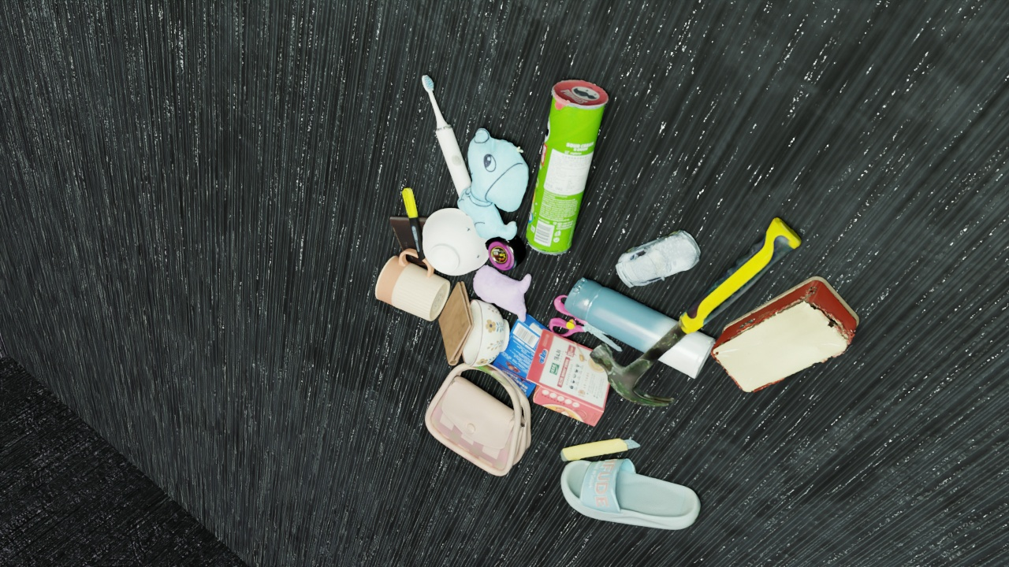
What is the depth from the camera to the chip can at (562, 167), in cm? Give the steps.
Edge pixels: (583, 80), (550, 254)
Physical span across the view ~ 24.1 cm
Span in the image = sqrt((583 - 550)**2 + (254 - 80)**2) = 177 px
Focal length ~ 720 px
Depth = focal length * physical span / span in the image = 720 * 24.1 / 177 = 98.0 cm
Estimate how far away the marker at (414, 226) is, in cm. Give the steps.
Edge pixels: (405, 187), (424, 258)
Physical span across the view ~ 12.2 cm
Span in the image = sqrt((424 - 405)**2 + (258 - 187)**2) = 73 px
Depth = focal length * physical span / span in the image = 720 * 12.2 / 73 = 120.3 cm
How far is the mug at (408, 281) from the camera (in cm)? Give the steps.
Edge pixels: (382, 268), (447, 299)
Physical span across the view ~ 12.5 cm
Span in the image = sqrt((447 - 382)**2 + (299 - 268)**2) = 72 px
Depth = focal length * physical span / span in the image = 720 * 12.5 / 72 = 125.0 cm
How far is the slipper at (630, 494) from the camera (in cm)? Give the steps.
Edge pixels: (560, 482), (700, 503)
Physical span across the view ~ 23.9 cm
Span in the image = sqrt((700 - 560)**2 + (503 - 482)**2) = 142 px
Depth = focal length * physical span / span in the image = 720 * 23.9 / 142 = 121.2 cm
